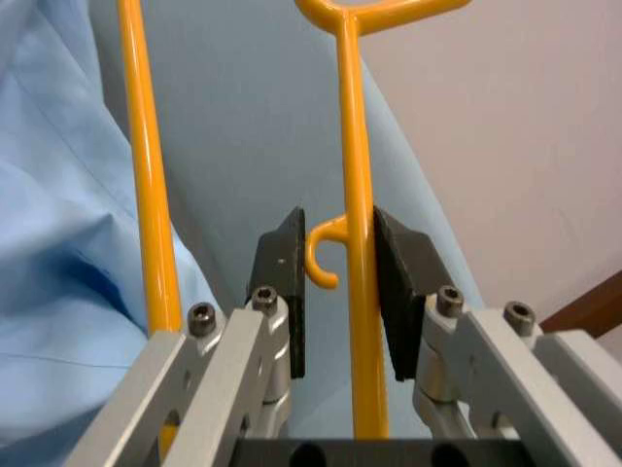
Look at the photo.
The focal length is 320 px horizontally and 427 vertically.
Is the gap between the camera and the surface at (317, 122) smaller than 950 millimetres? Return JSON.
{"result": true}

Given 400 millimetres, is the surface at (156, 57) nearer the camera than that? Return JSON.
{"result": false}

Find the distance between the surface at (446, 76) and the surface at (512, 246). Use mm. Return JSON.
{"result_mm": 278}

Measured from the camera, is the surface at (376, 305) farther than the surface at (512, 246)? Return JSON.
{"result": false}

